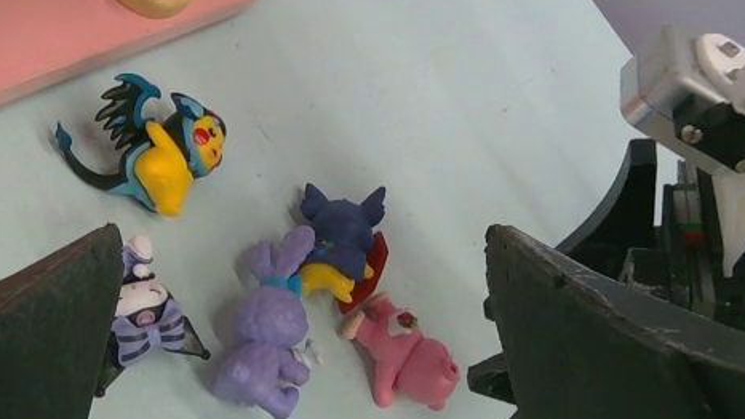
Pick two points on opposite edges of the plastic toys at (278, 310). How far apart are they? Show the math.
Real size: about 9.0 cm
Edge pixels: (255, 405), (299, 227)
Apparent size = sqrt((299 - 255)^2 + (405 - 227)^2) = 183 px
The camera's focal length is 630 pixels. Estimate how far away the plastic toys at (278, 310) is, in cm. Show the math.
Distance from the camera = focal length * real size / apparent size = 630 * 9.0 / 183 = 31.0 cm
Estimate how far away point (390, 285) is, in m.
0.374
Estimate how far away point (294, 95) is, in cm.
40.2
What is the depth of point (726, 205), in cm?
20.2
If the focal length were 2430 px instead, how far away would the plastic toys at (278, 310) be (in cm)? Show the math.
Distance from the camera = focal length * real size / apparent size = 2430 * 9.0 / 183 = 119.5 cm
